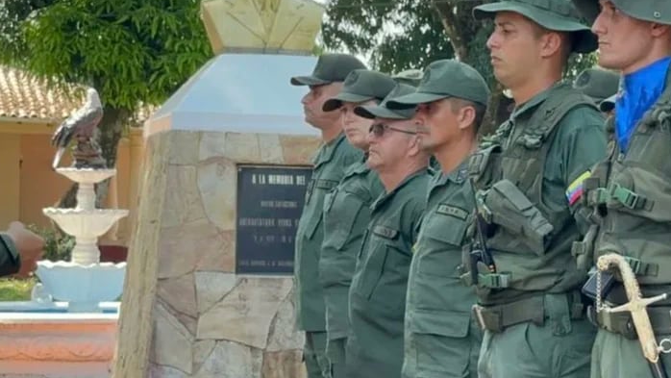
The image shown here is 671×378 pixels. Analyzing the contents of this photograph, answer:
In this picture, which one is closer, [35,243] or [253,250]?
[35,243]

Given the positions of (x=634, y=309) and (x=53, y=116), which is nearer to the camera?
(x=634, y=309)

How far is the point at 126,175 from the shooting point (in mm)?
39548

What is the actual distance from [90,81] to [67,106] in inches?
205

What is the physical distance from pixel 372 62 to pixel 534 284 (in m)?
27.4

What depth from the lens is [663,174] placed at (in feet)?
14.9

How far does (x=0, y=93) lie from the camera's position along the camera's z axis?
37624mm

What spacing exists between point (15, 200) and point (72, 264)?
20950 mm

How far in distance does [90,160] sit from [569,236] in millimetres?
14713

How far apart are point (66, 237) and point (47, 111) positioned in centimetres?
461

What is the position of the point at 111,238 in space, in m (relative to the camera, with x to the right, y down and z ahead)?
(-4.70, 1.03, 35.95)

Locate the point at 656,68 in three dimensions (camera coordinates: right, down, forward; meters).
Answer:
(0.90, -0.34, 4.77)

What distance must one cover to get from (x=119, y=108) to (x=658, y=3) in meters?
27.3

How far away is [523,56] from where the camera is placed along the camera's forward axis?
5.47m

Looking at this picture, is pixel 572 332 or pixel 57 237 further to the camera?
pixel 57 237

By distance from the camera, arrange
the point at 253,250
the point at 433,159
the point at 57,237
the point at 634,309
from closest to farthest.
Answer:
the point at 634,309
the point at 433,159
the point at 253,250
the point at 57,237

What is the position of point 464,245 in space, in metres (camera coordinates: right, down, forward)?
(0.41, 0.18, 5.47)

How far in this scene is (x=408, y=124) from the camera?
644cm

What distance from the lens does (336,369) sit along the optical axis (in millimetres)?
7037

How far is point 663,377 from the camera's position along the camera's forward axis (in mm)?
4396

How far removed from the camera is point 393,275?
6.43 metres

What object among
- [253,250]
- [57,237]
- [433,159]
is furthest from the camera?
[57,237]

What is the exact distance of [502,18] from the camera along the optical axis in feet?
18.2
